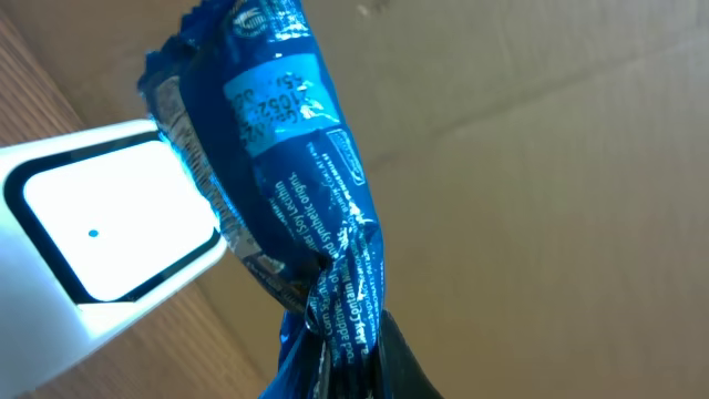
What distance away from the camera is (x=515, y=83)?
0.245 meters

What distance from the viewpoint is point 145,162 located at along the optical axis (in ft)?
0.614

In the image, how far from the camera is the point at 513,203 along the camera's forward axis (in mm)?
274

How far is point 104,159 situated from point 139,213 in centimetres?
3.0

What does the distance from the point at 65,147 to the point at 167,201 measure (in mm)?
49

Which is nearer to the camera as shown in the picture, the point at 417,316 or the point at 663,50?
the point at 663,50

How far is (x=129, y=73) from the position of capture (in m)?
0.257

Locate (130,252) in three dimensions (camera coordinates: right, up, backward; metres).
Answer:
(-0.103, -0.025, -0.166)

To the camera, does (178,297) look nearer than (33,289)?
No

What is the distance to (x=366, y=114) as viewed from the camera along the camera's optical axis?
25.7 cm

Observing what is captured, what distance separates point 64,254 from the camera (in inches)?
5.66

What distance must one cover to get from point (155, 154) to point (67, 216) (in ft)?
0.184

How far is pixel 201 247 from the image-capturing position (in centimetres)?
19.8

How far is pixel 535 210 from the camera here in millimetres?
275

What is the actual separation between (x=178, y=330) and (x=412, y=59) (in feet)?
0.844

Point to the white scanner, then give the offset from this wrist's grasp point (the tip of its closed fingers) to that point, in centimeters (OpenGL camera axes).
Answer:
(100, 238), offset (-11.0, 1.7, -6.2)

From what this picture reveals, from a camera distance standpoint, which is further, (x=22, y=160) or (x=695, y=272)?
(x=695, y=272)

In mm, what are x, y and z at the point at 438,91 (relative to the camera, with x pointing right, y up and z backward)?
(60, 74, -249)
